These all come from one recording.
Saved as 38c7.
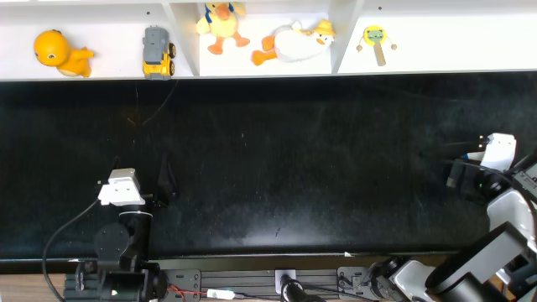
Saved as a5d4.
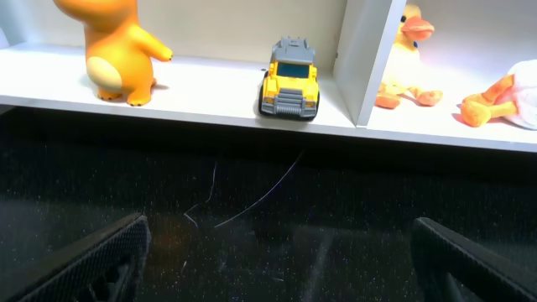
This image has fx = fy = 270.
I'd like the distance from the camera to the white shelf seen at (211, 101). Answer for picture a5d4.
Somewhere near 32.0 cm.
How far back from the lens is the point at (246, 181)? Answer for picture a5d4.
Somewhere near 35.3 cm.
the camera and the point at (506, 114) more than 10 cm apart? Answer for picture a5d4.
yes
